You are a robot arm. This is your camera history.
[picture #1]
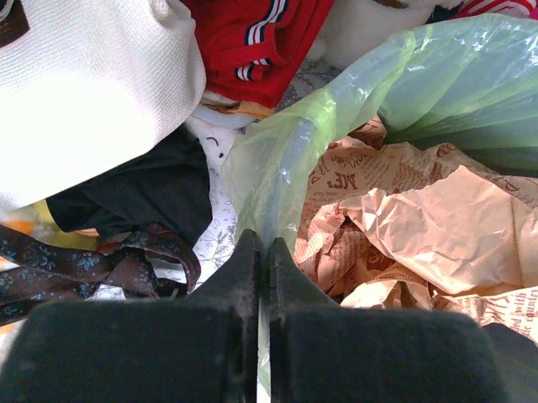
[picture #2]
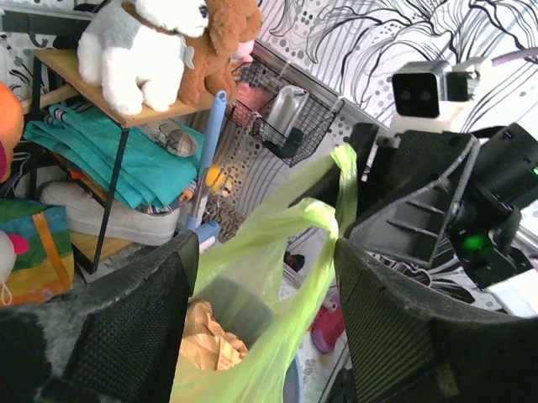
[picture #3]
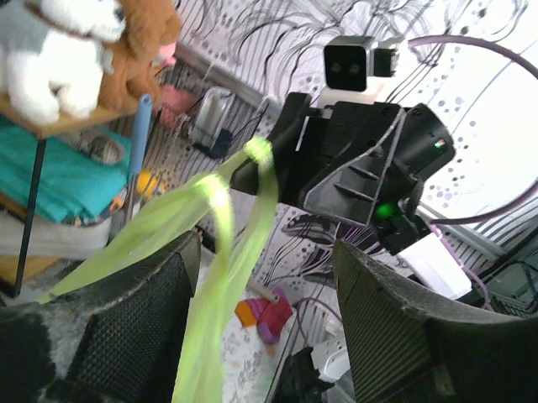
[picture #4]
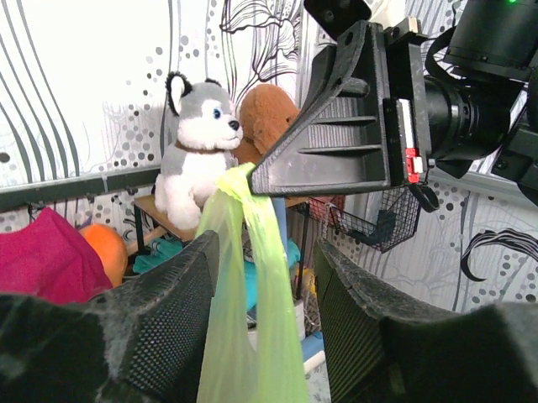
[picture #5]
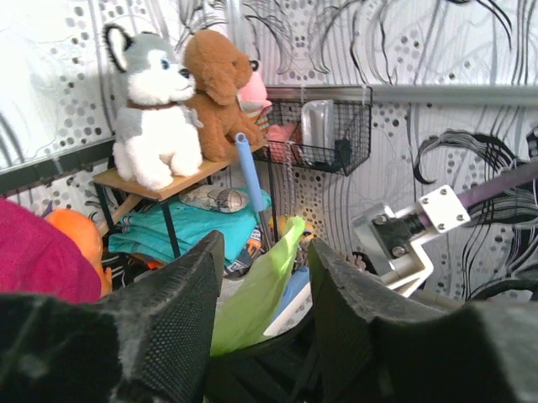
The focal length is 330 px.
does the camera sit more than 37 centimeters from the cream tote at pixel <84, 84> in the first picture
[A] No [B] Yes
A
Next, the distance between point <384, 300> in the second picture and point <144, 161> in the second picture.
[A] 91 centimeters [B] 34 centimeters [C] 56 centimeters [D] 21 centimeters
C
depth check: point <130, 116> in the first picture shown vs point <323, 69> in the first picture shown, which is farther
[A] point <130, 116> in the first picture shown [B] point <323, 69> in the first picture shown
B
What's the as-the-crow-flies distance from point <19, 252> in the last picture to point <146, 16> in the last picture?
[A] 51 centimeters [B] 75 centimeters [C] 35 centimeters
A
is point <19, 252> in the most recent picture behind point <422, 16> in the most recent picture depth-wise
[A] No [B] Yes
A
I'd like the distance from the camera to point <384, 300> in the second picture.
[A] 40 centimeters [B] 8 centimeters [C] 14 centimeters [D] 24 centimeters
B
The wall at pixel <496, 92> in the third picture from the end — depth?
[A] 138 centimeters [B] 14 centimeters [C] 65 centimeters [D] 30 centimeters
C
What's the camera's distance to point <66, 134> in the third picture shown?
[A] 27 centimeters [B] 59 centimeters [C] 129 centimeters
B
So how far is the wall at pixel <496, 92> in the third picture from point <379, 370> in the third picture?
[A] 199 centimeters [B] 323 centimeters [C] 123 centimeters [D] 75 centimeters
D
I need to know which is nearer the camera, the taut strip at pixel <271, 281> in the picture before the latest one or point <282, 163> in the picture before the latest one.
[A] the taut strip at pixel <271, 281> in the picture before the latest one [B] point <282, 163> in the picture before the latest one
A
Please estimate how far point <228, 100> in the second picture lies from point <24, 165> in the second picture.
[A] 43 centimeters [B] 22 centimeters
A
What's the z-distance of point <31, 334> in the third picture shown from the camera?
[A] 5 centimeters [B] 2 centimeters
A
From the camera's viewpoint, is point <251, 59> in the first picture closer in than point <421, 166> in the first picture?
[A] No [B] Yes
A
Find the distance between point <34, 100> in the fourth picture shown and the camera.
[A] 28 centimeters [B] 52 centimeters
B
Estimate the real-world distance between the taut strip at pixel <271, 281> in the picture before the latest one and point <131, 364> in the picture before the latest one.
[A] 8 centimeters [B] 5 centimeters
A
